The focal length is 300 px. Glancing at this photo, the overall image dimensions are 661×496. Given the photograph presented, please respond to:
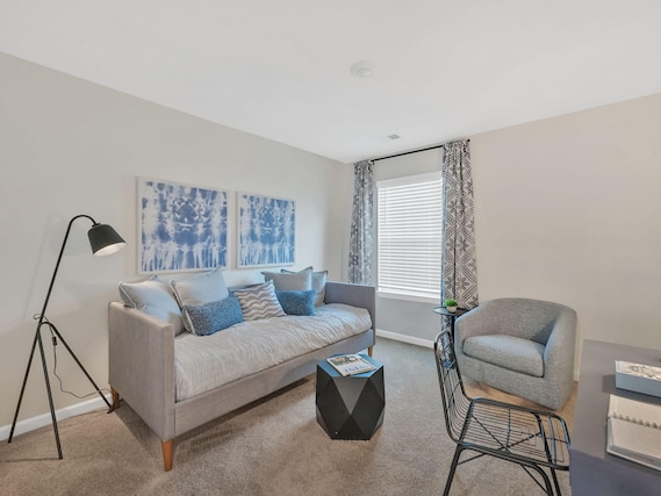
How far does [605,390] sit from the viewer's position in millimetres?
1097

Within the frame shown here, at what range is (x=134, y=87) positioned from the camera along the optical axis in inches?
99.0

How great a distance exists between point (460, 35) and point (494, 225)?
2060mm

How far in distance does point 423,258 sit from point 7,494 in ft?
12.5

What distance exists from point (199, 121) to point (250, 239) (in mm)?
1293

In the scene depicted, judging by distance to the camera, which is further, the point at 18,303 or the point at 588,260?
the point at 588,260

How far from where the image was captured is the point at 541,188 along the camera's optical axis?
297 centimetres

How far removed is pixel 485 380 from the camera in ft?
8.45

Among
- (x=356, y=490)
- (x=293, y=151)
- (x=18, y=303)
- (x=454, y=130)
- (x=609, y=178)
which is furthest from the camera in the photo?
(x=293, y=151)

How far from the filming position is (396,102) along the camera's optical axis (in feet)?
8.74

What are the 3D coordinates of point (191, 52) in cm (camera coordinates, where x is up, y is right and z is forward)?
(129, -92, 205)

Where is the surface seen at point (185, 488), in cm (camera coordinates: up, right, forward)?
(-128, -77, 165)

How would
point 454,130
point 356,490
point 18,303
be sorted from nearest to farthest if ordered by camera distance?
1. point 356,490
2. point 18,303
3. point 454,130

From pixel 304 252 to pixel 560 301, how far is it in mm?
2907

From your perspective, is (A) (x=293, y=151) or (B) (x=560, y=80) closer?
(B) (x=560, y=80)

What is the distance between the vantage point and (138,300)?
2.29m

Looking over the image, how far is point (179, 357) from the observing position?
198 centimetres

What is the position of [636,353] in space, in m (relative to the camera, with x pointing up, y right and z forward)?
(-0.53, 1.54, 1.48)

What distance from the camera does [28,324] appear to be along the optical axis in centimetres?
221

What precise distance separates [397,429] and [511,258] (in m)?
2.11

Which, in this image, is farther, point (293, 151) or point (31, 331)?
point (293, 151)

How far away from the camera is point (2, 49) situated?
2.06m

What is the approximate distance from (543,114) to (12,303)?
4.55 metres
